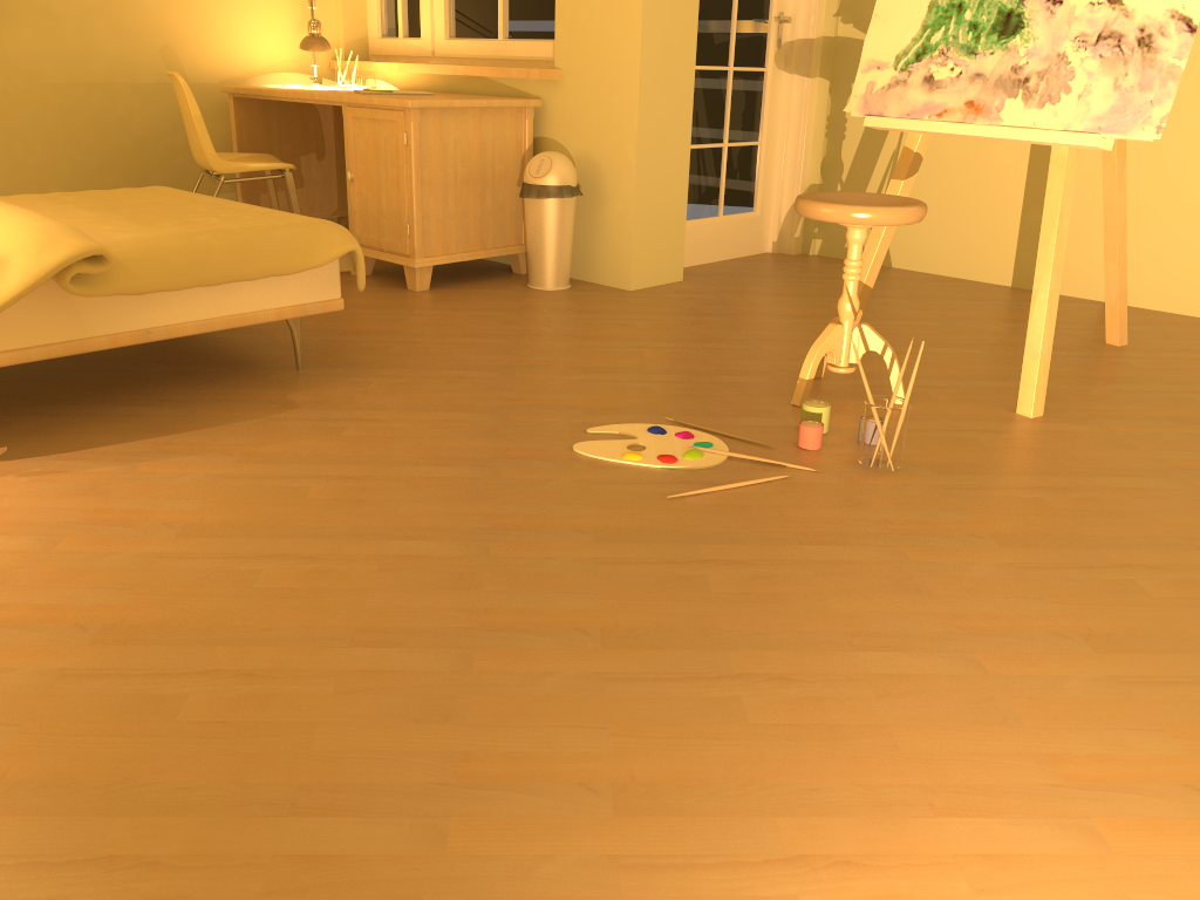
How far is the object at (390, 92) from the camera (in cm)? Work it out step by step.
Opposite edges: (360, 91), (433, 94)
True size ≈ 30.7 cm
Size in pixels = √((433 - 360)² + (94 - 91)²) = 73 px
Focal length ≈ 1040 px
Depth = focal length · true size / size in pixels = 1040 · 30.7 / 73 = 437.4 cm
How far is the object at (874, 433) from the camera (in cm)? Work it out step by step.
Opposite edges: (906, 392), (895, 469)
True size ≈ 18.1 cm
Size in pixels = √((906 - 895)² + (469 - 392)²) = 78 px
Depth = focal length · true size / size in pixels = 1040 · 18.1 / 78 = 241.3 cm
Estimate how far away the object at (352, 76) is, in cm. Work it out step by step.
Opposite edges: (334, 85), (374, 85)
True size ≈ 19.4 cm
Size in pixels = 374 - 334 = 40 px
Depth = focal length · true size / size in pixels = 1040 · 19.4 / 40 = 504.4 cm
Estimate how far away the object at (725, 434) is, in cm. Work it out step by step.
Opposite edges: (665, 418), (772, 447)
True size ≈ 27.8 cm
Size in pixels = √((772 - 665)² + (447 - 418)²) = 111 px
Depth = focal length · true size / size in pixels = 1040 · 27.8 / 111 = 260.5 cm
